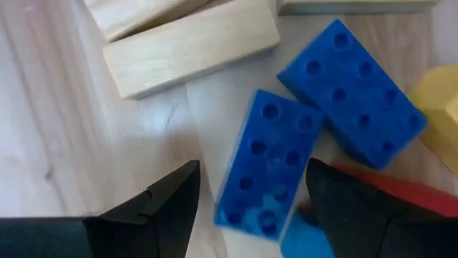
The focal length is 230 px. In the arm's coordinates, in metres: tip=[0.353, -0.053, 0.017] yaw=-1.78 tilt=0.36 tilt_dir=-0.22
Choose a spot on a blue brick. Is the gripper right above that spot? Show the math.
Blue brick: at (268, 161)
Spot straight below the gripper: (252, 171)
Gap right in the picture ≈ 0.006 m
Gap up in the picture ≈ 0.006 m
Picture right, in the arm's axes = (cos(yaw), sin(yaw)) = (cos(-1.78), sin(-1.78)) = (-0.208, -0.978)
Picture up, in the arm's axes = (-sin(yaw), cos(yaw)) = (0.978, -0.208)
Move = gap right × picture right + gap up × picture up = 0.006 × (-0.208, -0.978) + 0.006 × (0.978, -0.208) = (0.005, -0.007) m
New position = tip + move = (0.353, -0.053) + (0.005, -0.007) = (0.358, -0.060) m
Distance to move = √(0.005² + (-0.007)²) = 0.009 m
Lined up (within 0.02 m)? 0.009 < 0.02, so yes
